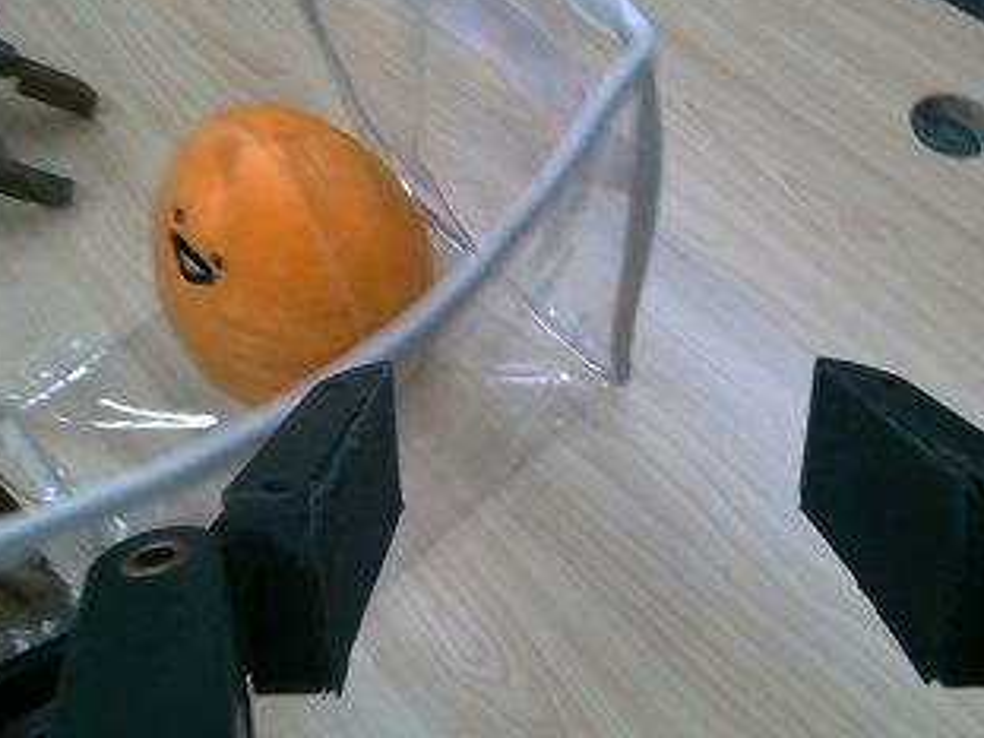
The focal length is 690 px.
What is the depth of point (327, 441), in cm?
7.8
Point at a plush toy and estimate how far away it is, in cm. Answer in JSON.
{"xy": [295, 264], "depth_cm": 24.7}
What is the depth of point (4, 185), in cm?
37.4
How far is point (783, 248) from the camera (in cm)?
37.6
